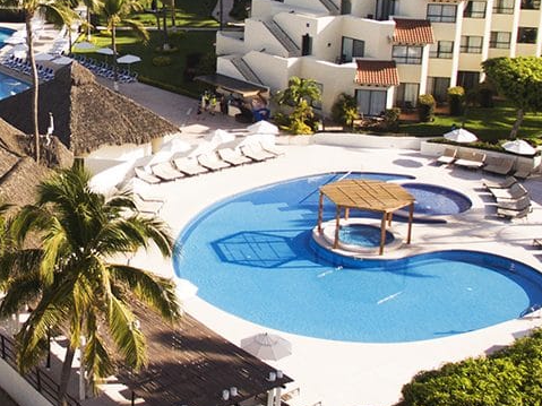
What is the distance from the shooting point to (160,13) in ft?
206

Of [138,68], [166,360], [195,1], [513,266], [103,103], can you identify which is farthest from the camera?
[195,1]

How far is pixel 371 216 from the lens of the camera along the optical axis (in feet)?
114

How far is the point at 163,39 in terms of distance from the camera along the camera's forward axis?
57.2m

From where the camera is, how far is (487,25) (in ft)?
151

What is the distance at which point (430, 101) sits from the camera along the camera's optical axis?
45.0 meters

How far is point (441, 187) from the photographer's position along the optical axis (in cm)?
3723

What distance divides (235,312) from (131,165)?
1004cm

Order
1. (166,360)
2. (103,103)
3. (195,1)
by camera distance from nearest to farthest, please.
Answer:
(166,360), (103,103), (195,1)

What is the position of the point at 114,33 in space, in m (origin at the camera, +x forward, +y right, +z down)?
(56.60, -7.80, -8.54)

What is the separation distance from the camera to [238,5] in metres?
62.4

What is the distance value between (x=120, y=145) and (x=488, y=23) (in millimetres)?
16715

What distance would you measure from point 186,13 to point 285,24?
22726 mm

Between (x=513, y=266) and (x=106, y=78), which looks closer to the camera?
(x=513, y=266)

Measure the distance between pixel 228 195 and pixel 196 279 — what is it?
6757 mm

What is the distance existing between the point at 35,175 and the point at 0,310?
13.2m

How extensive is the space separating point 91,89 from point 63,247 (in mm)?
21796

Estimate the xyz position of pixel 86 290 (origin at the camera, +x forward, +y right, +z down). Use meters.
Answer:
(16.42, -2.68, 1.28)

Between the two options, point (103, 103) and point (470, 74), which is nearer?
point (103, 103)

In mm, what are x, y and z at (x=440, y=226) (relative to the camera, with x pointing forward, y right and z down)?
(33996, 4770, 687)

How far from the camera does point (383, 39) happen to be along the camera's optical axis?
44402 millimetres

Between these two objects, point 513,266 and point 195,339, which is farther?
point 513,266

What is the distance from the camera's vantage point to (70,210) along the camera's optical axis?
54.2 feet
